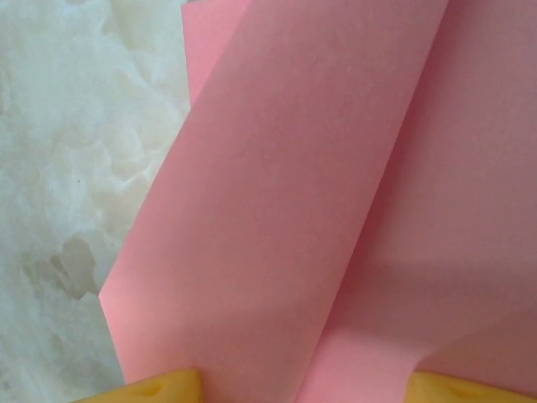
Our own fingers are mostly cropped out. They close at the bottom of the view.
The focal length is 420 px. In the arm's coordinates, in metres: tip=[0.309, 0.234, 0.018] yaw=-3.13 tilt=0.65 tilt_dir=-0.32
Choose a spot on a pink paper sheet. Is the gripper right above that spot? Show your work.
Pink paper sheet: pixel (224, 281)
Spot straight below the gripper: (327, 372)
Gap right in the image ≈ -0.016 m
Gap up in the image ≈ 0.025 m
Image right, in the arm's axes = (cos(yaw), sin(yaw)) = (cos(-3.13), sin(-3.13)) = (-1.000, -0.012)
Image up, in the arm's axes = (-sin(yaw), cos(yaw)) = (0.012, -1.000)
Move = gap right × image right + gap up × image up = -0.016 × (-1.000, -0.012) + 0.025 × (0.012, -1.000) = (0.016, -0.025) m
Goal = tip + move = (0.309, 0.234) + (0.016, -0.025) = (0.325, 0.209) m
Length of the move = √(0.016² + (-0.025)²) = 0.030 m
Lined up (within 0.02 m)? 0.030 ≥ 0.02, so no
